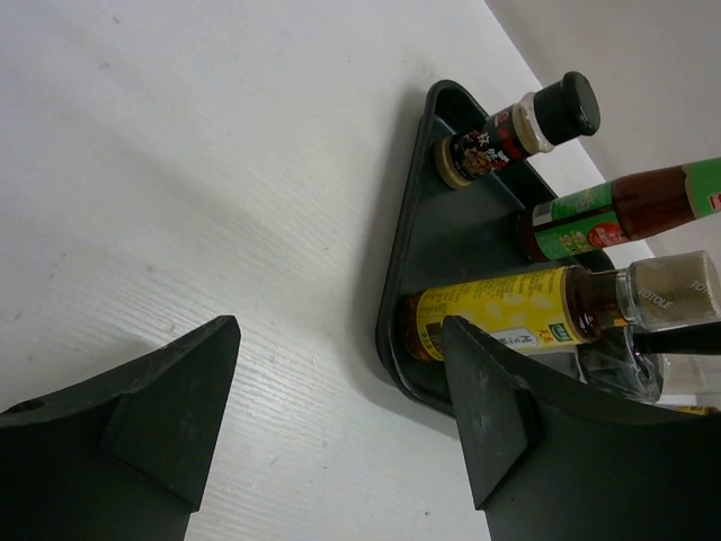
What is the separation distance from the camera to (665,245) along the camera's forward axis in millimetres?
730

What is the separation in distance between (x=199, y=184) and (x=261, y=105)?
0.06 meters

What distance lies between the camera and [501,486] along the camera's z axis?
9.1 centimetres

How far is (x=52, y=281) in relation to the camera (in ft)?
0.51

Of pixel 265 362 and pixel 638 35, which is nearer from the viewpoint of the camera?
pixel 265 362

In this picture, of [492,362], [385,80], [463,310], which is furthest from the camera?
[385,80]

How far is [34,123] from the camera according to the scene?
161 millimetres

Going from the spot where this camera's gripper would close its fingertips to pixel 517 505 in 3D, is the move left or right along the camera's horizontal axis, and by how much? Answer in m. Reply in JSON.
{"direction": "right", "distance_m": 0.036}

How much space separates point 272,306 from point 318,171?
0.280 ft

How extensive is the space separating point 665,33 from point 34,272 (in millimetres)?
599

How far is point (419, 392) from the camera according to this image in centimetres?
23.5

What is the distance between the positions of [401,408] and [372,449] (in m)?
0.03

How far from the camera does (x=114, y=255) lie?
17.0 cm

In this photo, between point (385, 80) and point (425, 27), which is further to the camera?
point (425, 27)

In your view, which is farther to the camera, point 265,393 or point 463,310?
point 463,310

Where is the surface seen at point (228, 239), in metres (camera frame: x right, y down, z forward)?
(-0.058, -0.017, 0.204)

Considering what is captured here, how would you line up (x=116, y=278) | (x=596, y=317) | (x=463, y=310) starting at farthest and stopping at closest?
(x=463, y=310) → (x=596, y=317) → (x=116, y=278)

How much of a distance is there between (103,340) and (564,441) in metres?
0.16

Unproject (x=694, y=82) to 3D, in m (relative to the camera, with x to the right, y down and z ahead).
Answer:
(0.390, -0.221, 0.496)

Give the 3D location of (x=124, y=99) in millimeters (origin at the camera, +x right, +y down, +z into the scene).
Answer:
(-97, -75, 185)

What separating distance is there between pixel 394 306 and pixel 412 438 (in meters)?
0.08

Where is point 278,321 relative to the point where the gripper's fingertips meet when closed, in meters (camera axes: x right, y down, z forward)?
(-0.031, 0.005, 0.064)

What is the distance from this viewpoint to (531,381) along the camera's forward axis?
3.41 inches

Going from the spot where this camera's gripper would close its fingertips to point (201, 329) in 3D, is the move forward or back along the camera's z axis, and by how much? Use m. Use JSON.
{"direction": "back", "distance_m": 0.021}

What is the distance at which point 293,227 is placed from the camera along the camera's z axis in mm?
231

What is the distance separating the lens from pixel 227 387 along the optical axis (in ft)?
0.46

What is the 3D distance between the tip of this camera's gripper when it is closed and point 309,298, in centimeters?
8.1
